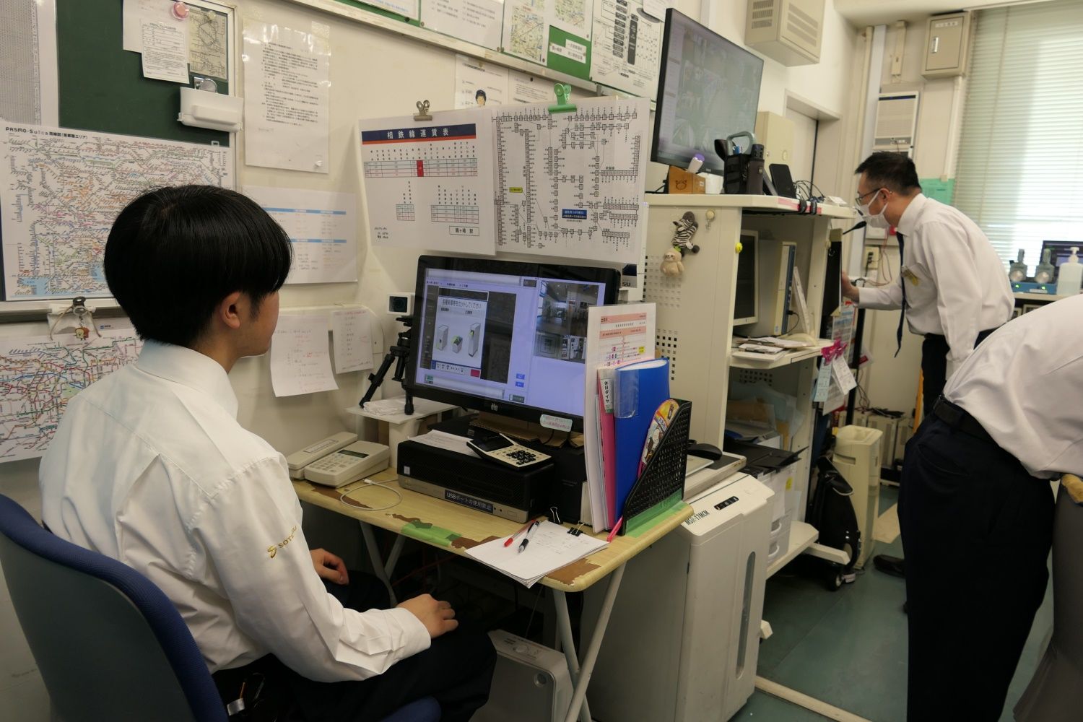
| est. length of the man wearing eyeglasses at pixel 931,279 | 1.5 m. |
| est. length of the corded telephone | 0.2 m. |
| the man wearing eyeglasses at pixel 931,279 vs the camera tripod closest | The camera tripod. |
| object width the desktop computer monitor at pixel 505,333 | 0.5 m. |
